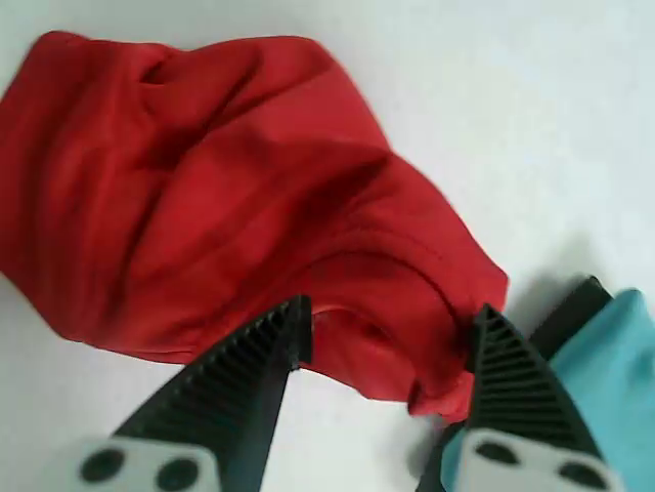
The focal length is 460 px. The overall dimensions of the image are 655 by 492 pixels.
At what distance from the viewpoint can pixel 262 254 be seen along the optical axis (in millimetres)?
200

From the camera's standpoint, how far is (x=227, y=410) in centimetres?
9.1

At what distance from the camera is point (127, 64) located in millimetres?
189

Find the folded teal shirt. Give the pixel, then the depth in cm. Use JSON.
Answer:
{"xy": [619, 359], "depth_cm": 23.1}

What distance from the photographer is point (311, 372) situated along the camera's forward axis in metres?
0.253

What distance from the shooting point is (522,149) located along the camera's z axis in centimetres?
25.1

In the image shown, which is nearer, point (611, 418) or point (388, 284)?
point (388, 284)

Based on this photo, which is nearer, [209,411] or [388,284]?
[209,411]

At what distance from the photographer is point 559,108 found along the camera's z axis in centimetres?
25.1

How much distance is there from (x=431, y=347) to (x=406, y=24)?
0.572 feet

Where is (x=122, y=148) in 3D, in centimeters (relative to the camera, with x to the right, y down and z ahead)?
(-9.0, -4.1, 19.4)

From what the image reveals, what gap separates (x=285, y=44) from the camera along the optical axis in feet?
0.641

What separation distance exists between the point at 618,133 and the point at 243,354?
250 millimetres

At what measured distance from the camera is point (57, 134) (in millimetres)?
191

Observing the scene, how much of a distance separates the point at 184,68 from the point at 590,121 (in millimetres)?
212

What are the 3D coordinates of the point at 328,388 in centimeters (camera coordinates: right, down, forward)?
(-0.5, 7.9, 25.5)

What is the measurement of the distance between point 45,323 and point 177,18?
0.528 ft

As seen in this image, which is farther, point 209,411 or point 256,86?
point 256,86
